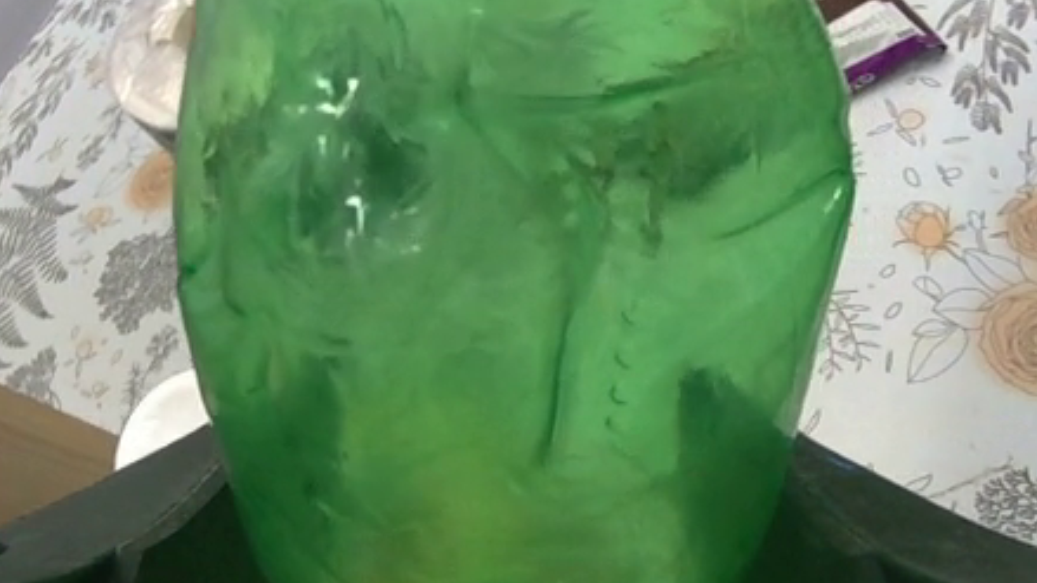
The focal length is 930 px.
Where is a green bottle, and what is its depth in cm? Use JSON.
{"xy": [518, 152], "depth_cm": 6.2}
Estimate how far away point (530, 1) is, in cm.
6.2
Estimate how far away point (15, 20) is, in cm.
61.0
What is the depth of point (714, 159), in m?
0.066
